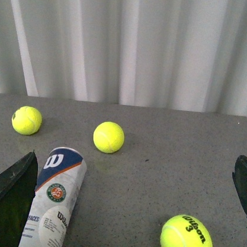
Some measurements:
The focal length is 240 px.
For a straight-on approach to the tennis can near column 56, row 200, shift the end effector 8.8 cm to the left and 21.2 cm down.
The gripper's remaining advance to be level with the tennis can near column 56, row 200 is 14.7 cm.
